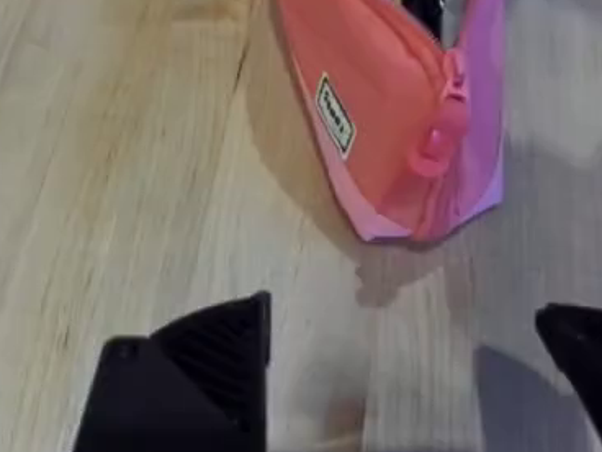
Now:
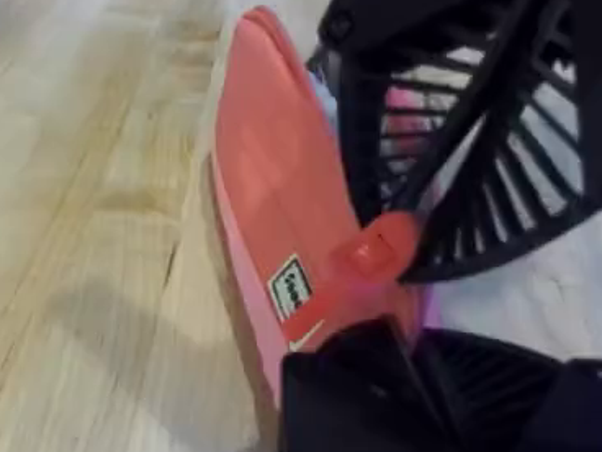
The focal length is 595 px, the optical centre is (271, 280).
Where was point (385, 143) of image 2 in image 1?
out of view
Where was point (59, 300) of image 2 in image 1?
[147, 105]
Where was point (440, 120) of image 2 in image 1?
out of view
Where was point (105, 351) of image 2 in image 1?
[185, 148]
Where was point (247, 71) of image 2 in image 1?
out of view
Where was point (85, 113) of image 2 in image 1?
out of view
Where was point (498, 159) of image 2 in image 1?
out of view
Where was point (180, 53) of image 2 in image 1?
out of view
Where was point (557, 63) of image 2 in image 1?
out of view
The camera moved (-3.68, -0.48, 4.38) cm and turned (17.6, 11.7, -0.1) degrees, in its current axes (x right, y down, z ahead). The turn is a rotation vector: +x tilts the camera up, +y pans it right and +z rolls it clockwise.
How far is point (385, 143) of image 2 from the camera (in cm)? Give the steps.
Match in image 1: out of view, so can't triangulate
Depth by eye ≈ 16.7 cm
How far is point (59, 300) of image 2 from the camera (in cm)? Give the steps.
Match in image 1: (147, 105)
Lens distortion: small
Without the rotation = (147, 105) rotated by (-17.6, -11.7, 0.1) degrees = (20, 288)
Disparity in x = 20 − 59 = -39 px
Pixels from centre = 20 − 271 = -251 px
Depth = (focal length × move right − pixels from centre × move ahead) / disparity = (595 × (-3.68) − (-251) × 4.38) / (-39) = (-2189.6 − (-1099.38)) / (-39) = -1090.22 / (-39) = 28.0 cm
